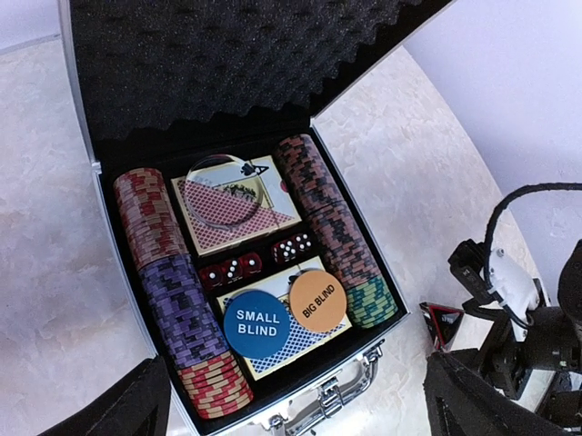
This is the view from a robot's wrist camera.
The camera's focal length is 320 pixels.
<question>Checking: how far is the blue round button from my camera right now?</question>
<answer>21.5 centimetres</answer>
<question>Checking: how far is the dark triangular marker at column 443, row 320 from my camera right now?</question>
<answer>30.4 centimetres</answer>
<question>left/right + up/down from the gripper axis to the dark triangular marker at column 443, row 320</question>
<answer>16.0 centimetres to the right; 14.3 centimetres down</answer>
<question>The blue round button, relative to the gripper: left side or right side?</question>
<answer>left</answer>
